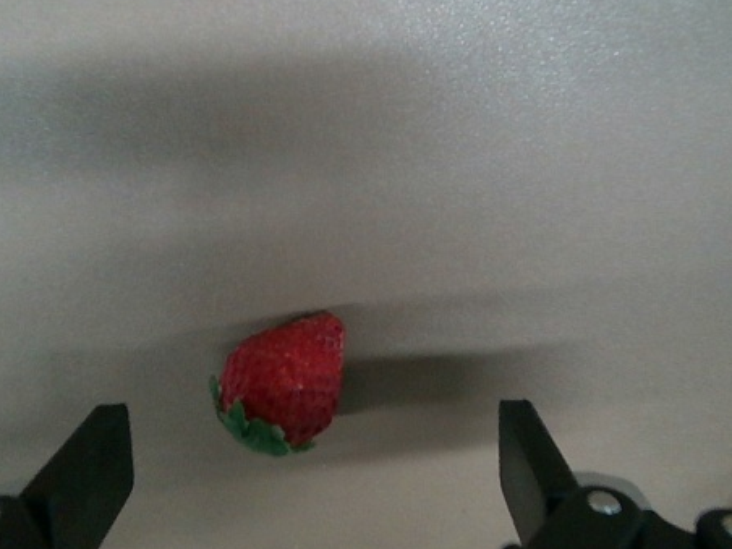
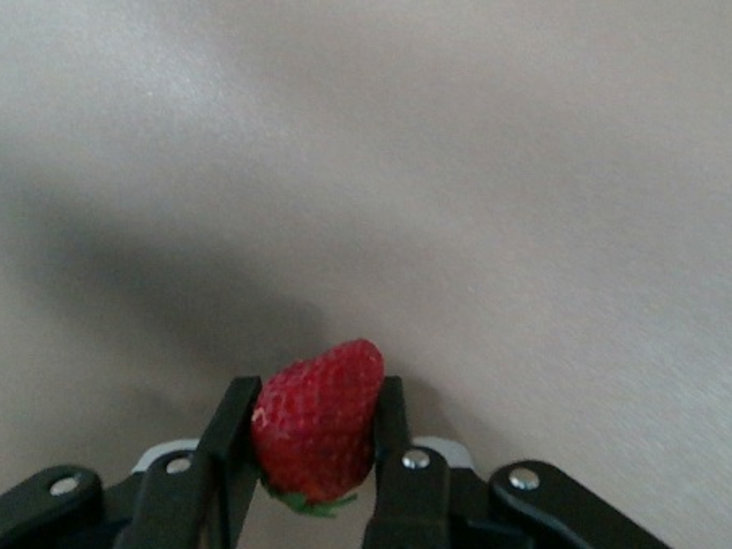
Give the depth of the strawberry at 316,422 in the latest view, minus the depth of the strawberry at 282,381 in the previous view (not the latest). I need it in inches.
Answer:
-1.1 inches
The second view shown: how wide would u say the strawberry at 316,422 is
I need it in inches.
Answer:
1.0 inches
